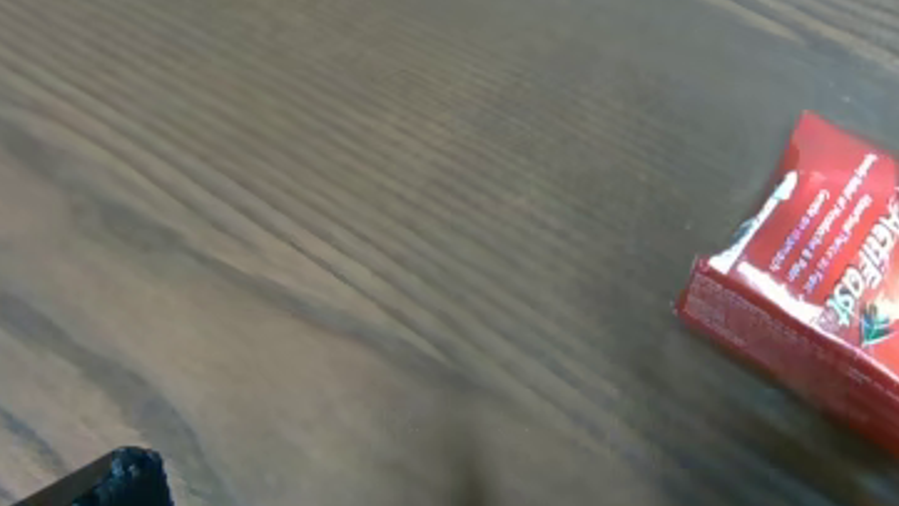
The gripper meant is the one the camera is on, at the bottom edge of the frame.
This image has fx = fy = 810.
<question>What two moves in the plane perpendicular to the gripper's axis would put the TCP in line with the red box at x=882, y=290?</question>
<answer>Right by 8.8 centimeters and down by 3.7 centimeters.</answer>
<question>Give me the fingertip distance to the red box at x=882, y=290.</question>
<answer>Roughly 13.9 centimeters.</answer>
